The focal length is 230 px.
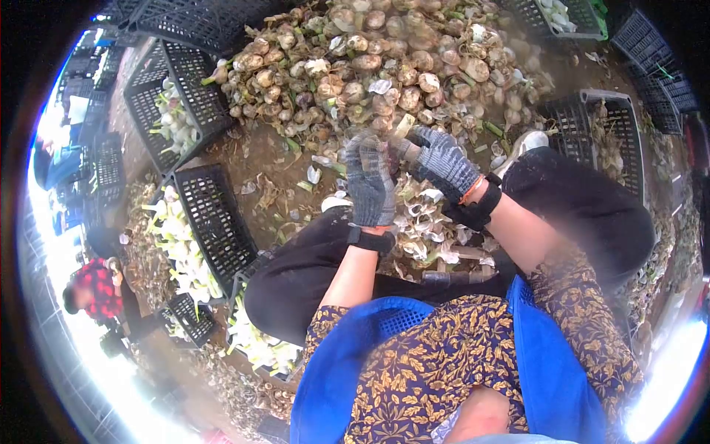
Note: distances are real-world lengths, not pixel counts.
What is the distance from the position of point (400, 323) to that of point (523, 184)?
40.7cm

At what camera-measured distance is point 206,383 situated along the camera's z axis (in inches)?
46.59

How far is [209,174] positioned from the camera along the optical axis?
720mm

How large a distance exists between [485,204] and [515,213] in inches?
1.69

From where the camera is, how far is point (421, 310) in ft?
1.051

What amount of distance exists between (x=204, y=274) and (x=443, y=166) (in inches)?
26.72

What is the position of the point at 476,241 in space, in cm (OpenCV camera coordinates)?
(31.6, 3.7, 63.3)

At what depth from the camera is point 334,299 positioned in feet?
0.969

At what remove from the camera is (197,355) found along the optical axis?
1.184 meters

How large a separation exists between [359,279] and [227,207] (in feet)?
2.192

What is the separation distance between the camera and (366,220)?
11.56 inches

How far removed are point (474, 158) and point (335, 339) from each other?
1.827 ft

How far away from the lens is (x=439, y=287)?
0.454m

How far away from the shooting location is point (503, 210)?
0.250 m

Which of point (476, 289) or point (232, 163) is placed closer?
point (476, 289)

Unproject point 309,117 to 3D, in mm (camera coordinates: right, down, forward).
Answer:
(-162, -295, 534)

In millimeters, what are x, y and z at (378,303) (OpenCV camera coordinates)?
(10, 104, 308)

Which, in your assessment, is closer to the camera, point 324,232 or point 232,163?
point 324,232

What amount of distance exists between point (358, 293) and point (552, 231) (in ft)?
0.934

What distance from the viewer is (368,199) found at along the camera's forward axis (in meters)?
0.285
